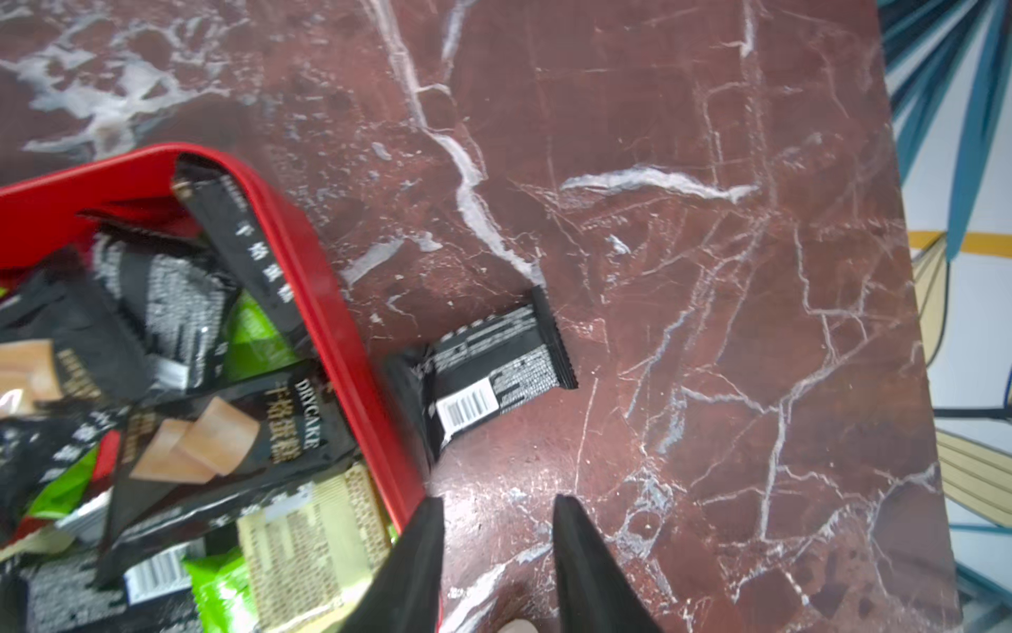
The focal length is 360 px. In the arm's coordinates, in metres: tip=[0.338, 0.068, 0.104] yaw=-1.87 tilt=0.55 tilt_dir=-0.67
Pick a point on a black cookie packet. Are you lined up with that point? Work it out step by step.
Black cookie packet: at (166, 282)
Where the gripper would land: (464, 433)
Gap right in the picture ≈ -0.107 m
Gap up in the picture ≈ 0.060 m
Picture right, in the arm's axes = (cos(yaw), sin(yaw)) = (cos(-1.87), sin(-1.87)) = (-0.295, -0.956)
Picture up, in the arm's axes = (-sin(yaw), cos(yaw)) = (0.956, -0.295)
Move = gap right * picture right + gap up * picture up = -0.107 * (-0.295, -0.956) + 0.060 * (0.956, -0.295) = (0.089, 0.085) m
New position = tip + move = (0.338, 0.068) + (0.089, 0.085) = (0.427, 0.153) m
Length of the move = sqrt(0.089^2 + 0.085^2) = 0.123 m
Lined up (within 0.02 m)? 0.123 >= 0.02, so no
